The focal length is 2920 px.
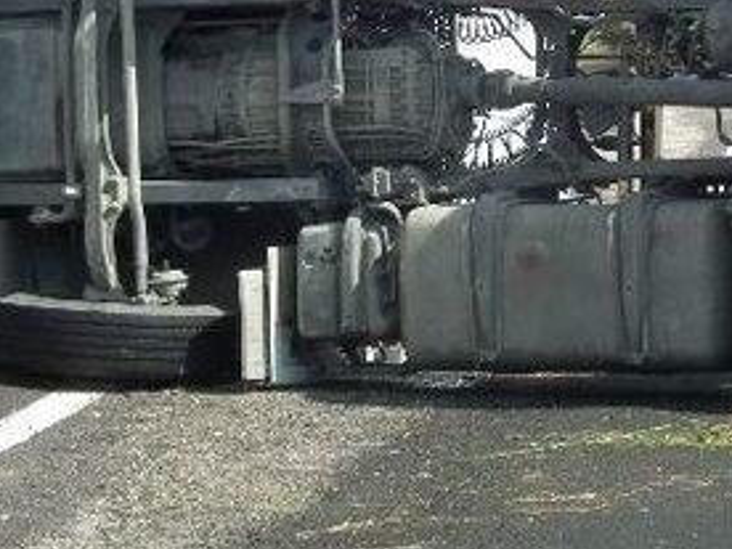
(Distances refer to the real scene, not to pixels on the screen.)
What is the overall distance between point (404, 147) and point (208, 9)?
3.87ft

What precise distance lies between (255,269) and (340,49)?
3.54ft

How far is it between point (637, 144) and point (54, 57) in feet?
8.94

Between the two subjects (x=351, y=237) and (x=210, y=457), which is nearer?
(x=210, y=457)

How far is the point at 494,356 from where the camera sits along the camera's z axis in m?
12.5

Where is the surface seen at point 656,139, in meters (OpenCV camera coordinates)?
(1.33, -0.62, 13.32)

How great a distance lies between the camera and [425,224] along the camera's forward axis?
12618mm

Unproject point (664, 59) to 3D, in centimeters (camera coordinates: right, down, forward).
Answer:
(133, -96, 1299)

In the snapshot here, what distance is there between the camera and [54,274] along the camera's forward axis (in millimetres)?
14095

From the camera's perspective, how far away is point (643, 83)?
1268 centimetres

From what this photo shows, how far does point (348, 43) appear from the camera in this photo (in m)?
13.2

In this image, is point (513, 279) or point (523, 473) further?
point (513, 279)

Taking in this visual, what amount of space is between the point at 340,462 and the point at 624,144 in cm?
312

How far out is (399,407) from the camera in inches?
482

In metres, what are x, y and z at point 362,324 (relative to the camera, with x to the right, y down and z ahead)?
(-0.02, 0.22, 12.70)

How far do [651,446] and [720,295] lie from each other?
1470 mm

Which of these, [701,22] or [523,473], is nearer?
[523,473]

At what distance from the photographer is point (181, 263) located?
13843 mm

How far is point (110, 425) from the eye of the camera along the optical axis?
38.5 feet

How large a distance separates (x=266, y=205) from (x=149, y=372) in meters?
1.04

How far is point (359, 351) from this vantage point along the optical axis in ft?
43.1
